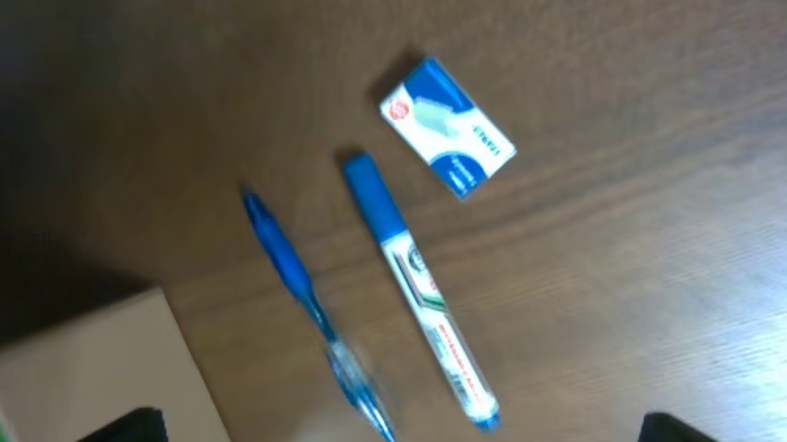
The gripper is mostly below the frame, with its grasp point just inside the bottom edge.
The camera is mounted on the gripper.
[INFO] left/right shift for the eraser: Right 1.0 cm
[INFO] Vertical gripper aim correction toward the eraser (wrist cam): Up
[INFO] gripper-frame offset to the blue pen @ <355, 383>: Left 2.5 cm, then down 9.6 cm, then forward 13.0 cm
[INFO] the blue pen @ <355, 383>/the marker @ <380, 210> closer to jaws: The marker
